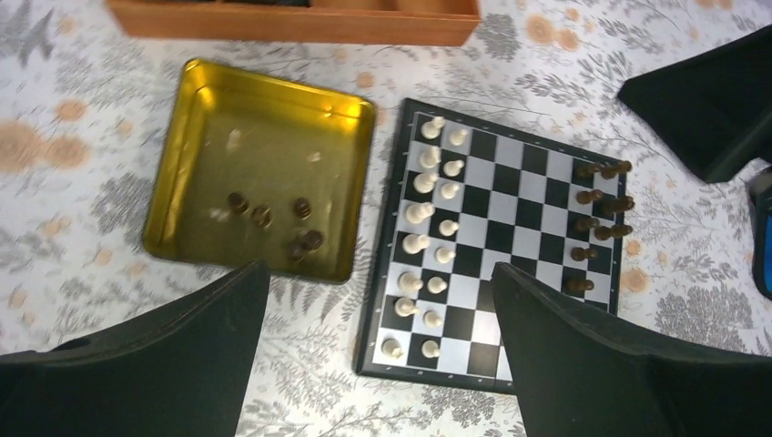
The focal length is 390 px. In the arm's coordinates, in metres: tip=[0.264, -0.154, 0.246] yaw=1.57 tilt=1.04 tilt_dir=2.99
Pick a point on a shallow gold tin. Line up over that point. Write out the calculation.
Shallow gold tin: pixel (272, 81)
Spot straight below the gripper: (328, 277)
Gap right in the picture ≈ -0.055 m
Gap up in the picture ≈ 0.173 m
Picture right, in the arm's axes = (cos(yaw), sin(yaw)) = (cos(1.57), sin(1.57)) = (0.001, 1.000)
Picture up, in the arm's axes = (-sin(yaw), cos(yaw)) = (-1.000, 0.001)
Move = gap right * picture right + gap up * picture up = -0.055 * (0.001, 1.000) + 0.173 * (-1.000, 0.001) = (-0.173, -0.055) m
New position = tip + move = (0.264, -0.154) + (-0.173, -0.055) = (0.091, -0.209) m
Length of the move = sqrt((-0.173)^2 + (-0.055)^2) = 0.182 m
Lined up before moving (within 0.02 m)? 0.182 >= 0.02, so no
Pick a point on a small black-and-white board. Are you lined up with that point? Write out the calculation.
Small black-and-white board: pixel (510, 238)
Spot straight below the gripper: (328, 277)
Gap right in the picture ≈ 0.191 m
Gap up in the picture ≈ 0.041 m
Picture right, in the arm's axes = (cos(yaw), sin(yaw)) = (cos(1.57), sin(1.57)) = (0.001, 1.000)
Picture up, in the arm's axes = (-sin(yaw), cos(yaw)) = (-1.000, 0.001)
Move = gap right * picture right + gap up * picture up = 0.191 * (0.001, 1.000) + 0.041 * (-1.000, 0.001) = (-0.041, 0.191) m
New position = tip + move = (0.264, -0.154) + (-0.041, 0.191) = (0.223, 0.037) m
Length of the move = sqrt((-0.041)^2 + 0.191^2) = 0.195 m
Lined up (within 0.02 m)? 0.195 >= 0.02, so no
